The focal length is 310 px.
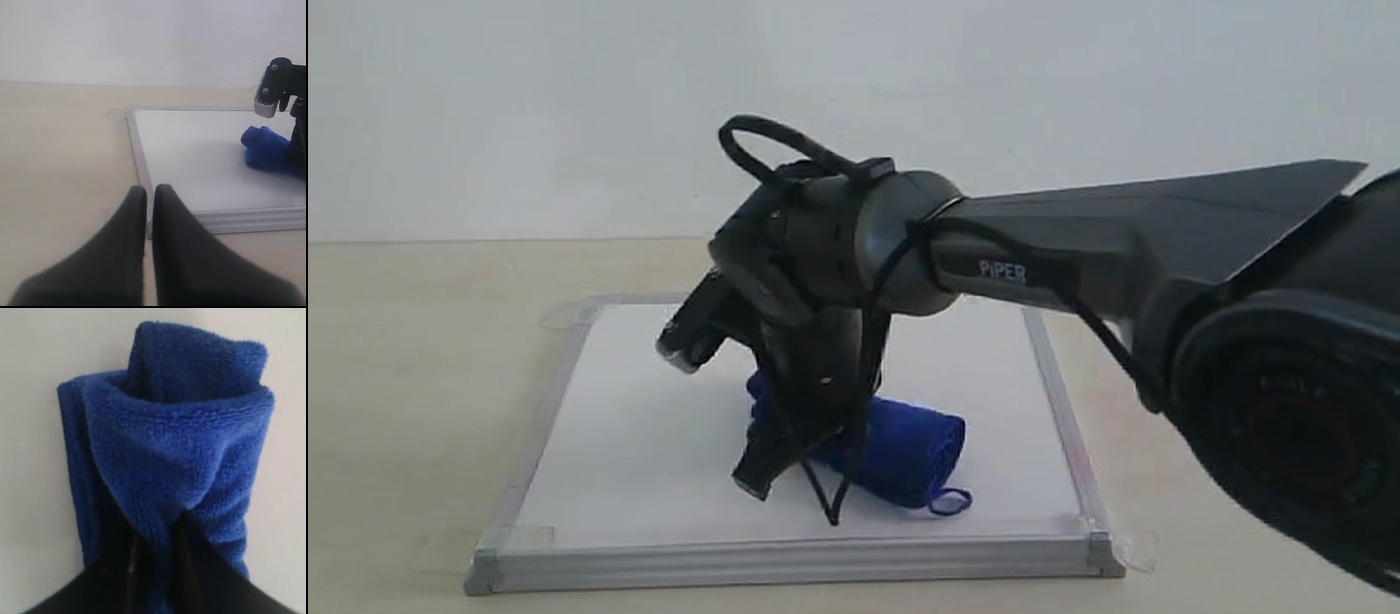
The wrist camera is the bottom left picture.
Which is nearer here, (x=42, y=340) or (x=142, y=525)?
(x=142, y=525)

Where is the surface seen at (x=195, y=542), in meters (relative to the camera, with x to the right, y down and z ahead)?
(0.011, 0.021, 0.082)

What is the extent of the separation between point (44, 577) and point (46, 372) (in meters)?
0.09

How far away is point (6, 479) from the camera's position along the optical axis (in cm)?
13.9

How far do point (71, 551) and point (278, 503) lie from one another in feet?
0.35

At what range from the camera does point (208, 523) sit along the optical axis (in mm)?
106

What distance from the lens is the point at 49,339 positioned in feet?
0.44

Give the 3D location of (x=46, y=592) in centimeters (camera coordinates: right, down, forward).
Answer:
(-4.9, 6.1, 15.1)

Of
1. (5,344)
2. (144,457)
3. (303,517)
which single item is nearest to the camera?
(144,457)

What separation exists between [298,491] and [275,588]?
0.06 metres

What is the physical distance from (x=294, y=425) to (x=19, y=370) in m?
0.13

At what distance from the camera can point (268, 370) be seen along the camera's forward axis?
14.9cm

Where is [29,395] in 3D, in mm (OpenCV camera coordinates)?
(-53, -28, 136)

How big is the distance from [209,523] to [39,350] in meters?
0.10

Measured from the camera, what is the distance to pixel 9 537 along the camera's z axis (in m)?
0.14

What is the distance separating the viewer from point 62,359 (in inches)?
5.41

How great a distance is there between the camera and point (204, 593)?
0.06 m

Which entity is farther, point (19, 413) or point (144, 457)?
point (19, 413)

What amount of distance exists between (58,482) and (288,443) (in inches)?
4.48

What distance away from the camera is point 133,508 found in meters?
0.09

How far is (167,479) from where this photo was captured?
91 mm

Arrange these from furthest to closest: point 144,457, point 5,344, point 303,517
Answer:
point 303,517 > point 5,344 > point 144,457
